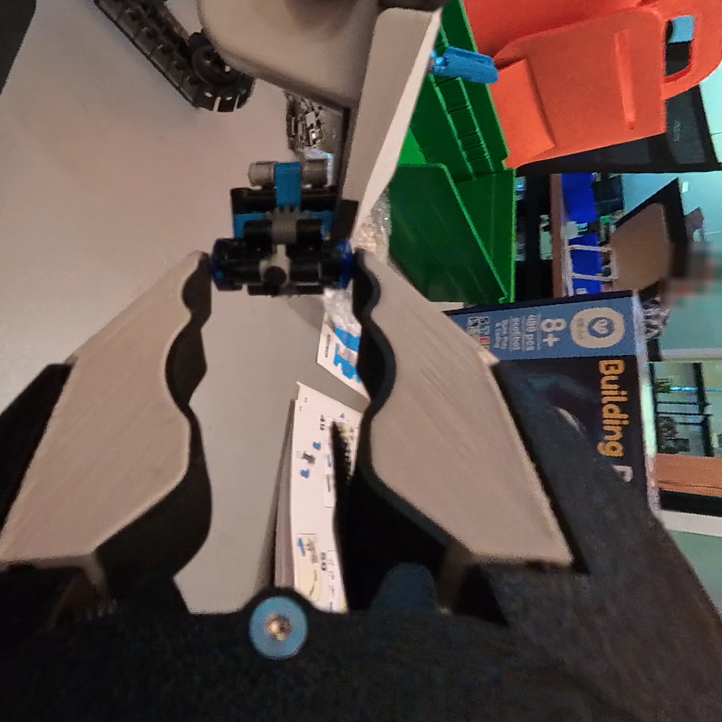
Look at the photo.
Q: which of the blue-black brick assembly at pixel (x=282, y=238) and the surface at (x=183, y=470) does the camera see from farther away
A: The blue-black brick assembly at pixel (x=282, y=238)
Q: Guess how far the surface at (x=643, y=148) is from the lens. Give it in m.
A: About 1.155 m
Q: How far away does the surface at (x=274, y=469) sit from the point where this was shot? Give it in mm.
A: About 365 mm
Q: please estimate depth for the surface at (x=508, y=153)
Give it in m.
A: About 0.660 m
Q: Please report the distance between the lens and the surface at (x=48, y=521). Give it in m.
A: About 0.063 m
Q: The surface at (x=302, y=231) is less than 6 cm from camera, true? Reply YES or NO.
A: NO
